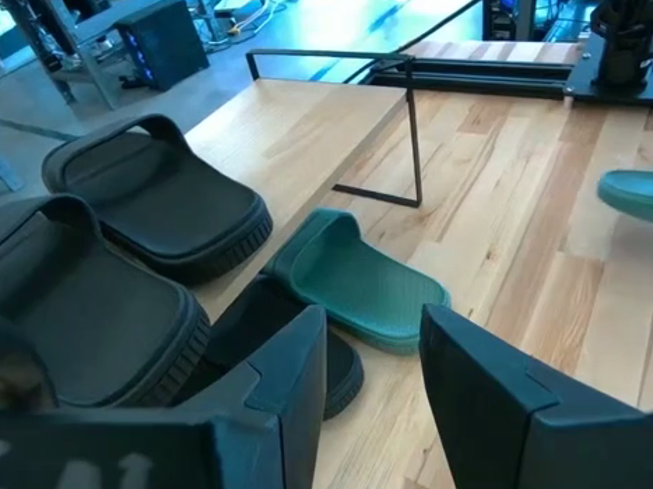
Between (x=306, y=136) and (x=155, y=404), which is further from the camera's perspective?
(x=306, y=136)

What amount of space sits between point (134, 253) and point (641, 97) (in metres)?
0.623

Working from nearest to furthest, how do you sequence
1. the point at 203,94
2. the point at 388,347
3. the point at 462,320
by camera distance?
the point at 462,320 < the point at 388,347 < the point at 203,94

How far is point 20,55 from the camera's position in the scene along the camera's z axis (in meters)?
3.953

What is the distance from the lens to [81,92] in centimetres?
363.2

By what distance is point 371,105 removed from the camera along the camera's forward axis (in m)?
0.434

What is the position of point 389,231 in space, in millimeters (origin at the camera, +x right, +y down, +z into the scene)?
(73, -15, 522)

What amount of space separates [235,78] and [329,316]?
303.9 centimetres

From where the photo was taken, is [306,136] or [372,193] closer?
[306,136]

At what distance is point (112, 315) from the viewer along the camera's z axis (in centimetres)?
25.3

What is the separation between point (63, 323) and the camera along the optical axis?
261mm

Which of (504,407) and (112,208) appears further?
(112,208)

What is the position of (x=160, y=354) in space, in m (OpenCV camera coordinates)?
(-0.080, 0.053, 0.219)

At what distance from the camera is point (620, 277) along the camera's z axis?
0.410 m

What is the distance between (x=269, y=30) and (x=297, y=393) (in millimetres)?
4080

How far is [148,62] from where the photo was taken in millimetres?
3194

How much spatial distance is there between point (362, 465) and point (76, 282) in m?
0.241

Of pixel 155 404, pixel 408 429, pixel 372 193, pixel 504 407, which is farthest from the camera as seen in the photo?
pixel 372 193

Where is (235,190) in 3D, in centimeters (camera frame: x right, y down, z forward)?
(-6.2, -3.7, 31.4)

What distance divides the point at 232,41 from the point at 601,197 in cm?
381.4

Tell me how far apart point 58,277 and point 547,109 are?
24.72 inches

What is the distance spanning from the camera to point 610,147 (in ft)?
1.786

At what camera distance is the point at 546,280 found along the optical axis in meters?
0.426
